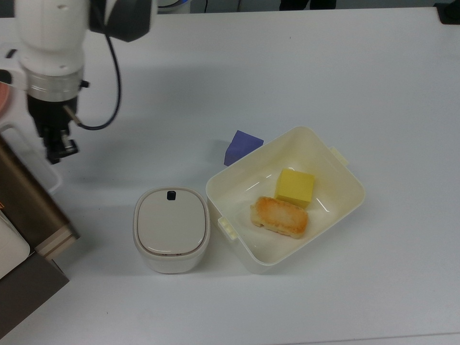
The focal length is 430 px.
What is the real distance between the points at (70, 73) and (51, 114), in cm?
8.1
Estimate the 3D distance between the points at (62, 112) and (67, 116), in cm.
1.4
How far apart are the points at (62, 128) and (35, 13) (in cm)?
20.1
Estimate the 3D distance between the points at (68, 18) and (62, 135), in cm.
21.1
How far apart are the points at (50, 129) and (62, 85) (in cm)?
11.5
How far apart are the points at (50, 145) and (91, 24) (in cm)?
21.7
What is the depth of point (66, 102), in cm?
62.3
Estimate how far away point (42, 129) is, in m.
0.69
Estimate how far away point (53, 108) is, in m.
0.61
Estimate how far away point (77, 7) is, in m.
0.51
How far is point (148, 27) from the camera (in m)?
0.61
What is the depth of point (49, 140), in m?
0.69
